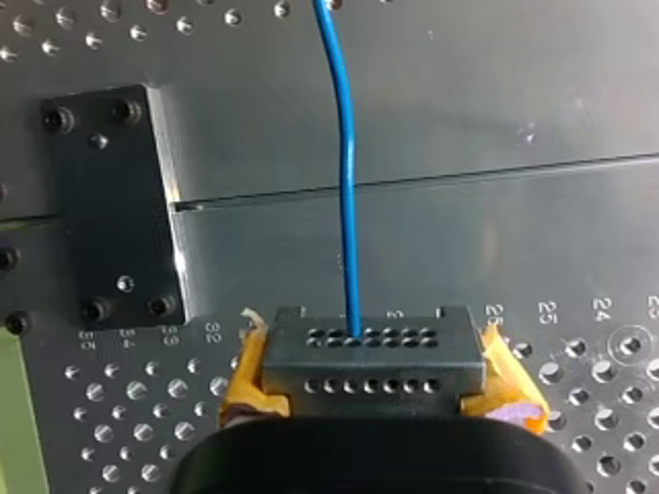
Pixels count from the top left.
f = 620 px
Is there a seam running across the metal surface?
Yes, a thin dark seam runs across the metal surface.
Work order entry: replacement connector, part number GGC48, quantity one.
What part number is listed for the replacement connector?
The part number listed is GGC48.
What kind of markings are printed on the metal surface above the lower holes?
Small, light-coloured numbers are printed there, appearing upside down.
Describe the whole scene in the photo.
The camera looks at a grey metal surface with many holes, printed numbers and a dark plate fastened to it on the left. A blue cable runs down from the top to a grey block with rows of holes, which has torn orange-yellow material on both sides. A rounded black shape fills the bottom edge, and a strip of pale green shows at the lower left.
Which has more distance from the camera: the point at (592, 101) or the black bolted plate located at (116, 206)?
The black bolted plate located at (116, 206)
